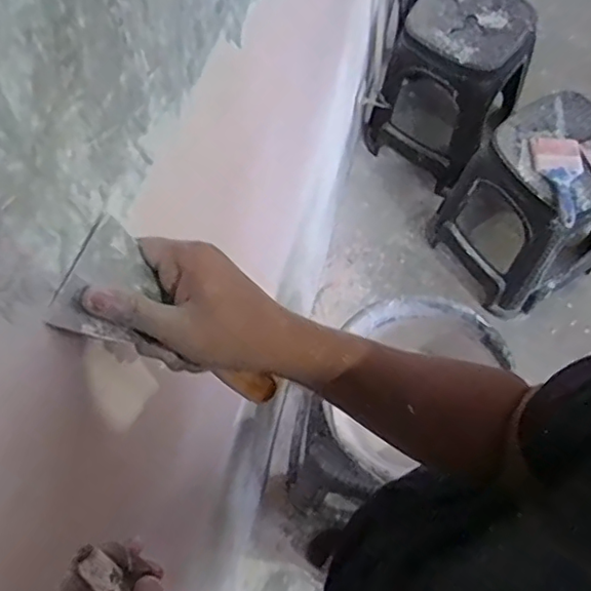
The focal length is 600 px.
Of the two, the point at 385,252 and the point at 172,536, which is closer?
the point at 172,536

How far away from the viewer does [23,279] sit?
303 mm

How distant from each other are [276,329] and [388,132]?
1439 millimetres

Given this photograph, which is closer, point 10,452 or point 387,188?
point 10,452

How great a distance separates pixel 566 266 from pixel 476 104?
1.772ft

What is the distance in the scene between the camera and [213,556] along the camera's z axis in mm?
986

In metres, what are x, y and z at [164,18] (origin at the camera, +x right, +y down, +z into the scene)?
(-0.085, -0.181, 0.387)

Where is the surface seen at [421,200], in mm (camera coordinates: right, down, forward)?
(386, -292, 1812)

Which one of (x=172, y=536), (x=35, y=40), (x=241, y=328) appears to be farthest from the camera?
(x=172, y=536)

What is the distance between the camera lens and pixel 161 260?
1.218ft

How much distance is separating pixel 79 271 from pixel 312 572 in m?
1.307

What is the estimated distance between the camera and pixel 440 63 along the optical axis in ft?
4.857

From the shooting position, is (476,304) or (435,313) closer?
(435,313)

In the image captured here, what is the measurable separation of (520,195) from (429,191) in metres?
0.523

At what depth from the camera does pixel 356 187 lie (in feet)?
5.778

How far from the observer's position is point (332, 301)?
1.678 meters

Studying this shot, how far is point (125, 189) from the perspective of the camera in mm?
387

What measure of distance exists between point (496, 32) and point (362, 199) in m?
0.564

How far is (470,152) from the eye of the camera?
1699 millimetres

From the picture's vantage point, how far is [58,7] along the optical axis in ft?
0.910

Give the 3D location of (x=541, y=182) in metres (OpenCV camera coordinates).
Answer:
(0.530, -0.245, 1.263)

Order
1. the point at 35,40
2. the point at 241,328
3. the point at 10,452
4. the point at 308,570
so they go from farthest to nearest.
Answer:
the point at 308,570
the point at 241,328
the point at 10,452
the point at 35,40

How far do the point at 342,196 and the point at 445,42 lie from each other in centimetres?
49.2
